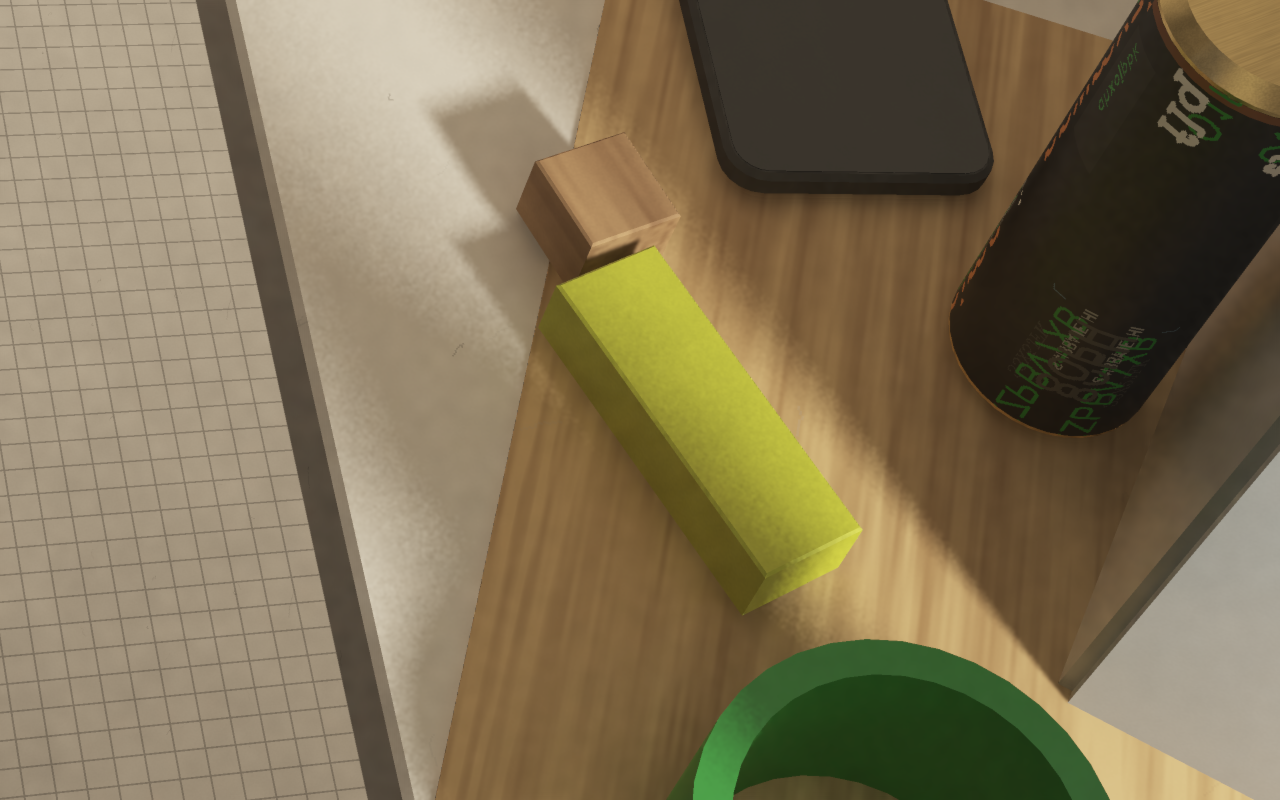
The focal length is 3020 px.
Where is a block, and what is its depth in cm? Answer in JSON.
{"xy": [595, 206], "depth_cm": 70.2}
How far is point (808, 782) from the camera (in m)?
0.658
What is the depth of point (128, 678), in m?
1.332
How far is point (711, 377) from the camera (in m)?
0.687
